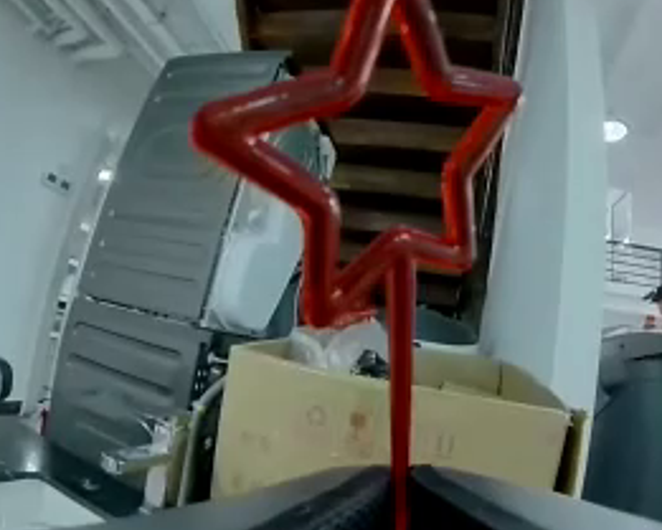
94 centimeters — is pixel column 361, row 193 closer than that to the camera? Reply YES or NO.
NO
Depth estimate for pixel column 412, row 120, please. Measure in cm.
Depth: 195.9 centimeters.
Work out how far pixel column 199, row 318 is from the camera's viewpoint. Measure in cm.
Roughly 96.2 centimeters from the viewpoint.
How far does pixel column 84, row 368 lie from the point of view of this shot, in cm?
Roughly 101.6 centimeters from the viewpoint.
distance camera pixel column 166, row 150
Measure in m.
1.136 meters from the camera.
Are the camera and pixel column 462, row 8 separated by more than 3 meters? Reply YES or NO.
NO
